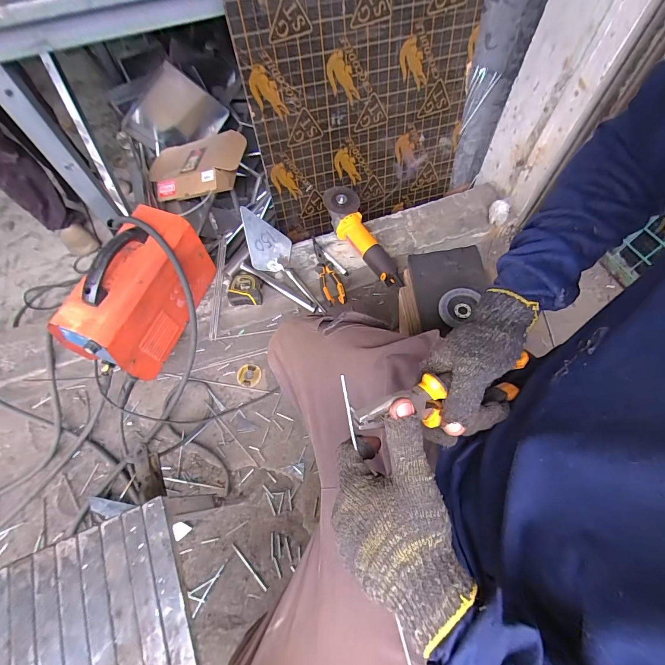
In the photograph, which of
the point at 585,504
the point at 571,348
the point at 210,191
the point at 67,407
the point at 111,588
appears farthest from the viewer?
the point at 210,191

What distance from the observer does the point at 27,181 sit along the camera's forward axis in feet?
3.977

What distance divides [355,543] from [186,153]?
55.42 inches

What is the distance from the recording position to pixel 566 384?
0.912 ft

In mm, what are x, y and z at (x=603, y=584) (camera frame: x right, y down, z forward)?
(168, 156, 213)

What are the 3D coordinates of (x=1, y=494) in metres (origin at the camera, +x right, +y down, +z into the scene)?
(-0.754, 0.369, 0.782)

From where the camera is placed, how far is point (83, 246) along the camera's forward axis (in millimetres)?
1394

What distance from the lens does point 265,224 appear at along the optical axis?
887mm

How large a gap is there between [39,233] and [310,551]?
1.722m

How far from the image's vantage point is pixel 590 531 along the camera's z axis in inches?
9.26

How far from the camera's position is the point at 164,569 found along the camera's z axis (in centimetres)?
38.6

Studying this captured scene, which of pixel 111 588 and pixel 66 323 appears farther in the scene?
pixel 66 323

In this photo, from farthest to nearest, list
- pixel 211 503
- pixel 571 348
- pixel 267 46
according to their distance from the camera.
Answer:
pixel 267 46, pixel 211 503, pixel 571 348

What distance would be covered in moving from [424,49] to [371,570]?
98.6 cm

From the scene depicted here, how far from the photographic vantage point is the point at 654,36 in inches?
23.49

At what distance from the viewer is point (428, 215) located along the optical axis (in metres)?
0.980

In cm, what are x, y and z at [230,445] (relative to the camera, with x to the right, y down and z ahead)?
(-24.3, 27.0, 82.3)

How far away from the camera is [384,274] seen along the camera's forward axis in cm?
86.0

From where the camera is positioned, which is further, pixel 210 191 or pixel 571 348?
pixel 210 191

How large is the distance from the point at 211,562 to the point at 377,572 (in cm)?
62.0

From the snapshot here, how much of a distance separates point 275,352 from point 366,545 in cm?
37.5

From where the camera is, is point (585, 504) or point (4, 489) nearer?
point (585, 504)

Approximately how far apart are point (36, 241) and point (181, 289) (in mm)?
1132
